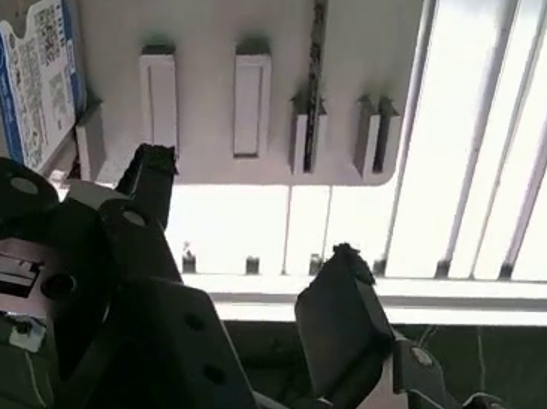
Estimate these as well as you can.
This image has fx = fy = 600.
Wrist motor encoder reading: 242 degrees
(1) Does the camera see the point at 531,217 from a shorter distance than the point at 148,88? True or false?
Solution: False.
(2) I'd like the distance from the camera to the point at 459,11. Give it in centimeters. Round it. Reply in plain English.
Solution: Somewhere near 31 cm.
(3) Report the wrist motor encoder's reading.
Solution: The wrist motor encoder reads 242 degrees.
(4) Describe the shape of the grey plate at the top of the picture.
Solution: It is a flat panel with a rounded corner and narrow upright ridges and slots on it.
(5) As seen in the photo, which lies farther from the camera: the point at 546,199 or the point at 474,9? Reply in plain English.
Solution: The point at 546,199, by depth.
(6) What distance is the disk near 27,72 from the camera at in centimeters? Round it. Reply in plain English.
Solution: Somewhere near 22 cm.
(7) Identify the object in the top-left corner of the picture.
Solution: It is an item with a blue and white printed label, which looks like a computer drive.
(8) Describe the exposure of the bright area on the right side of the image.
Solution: Overexposed and washed out
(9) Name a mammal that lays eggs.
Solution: The platypus is a mammal that lays eggs.
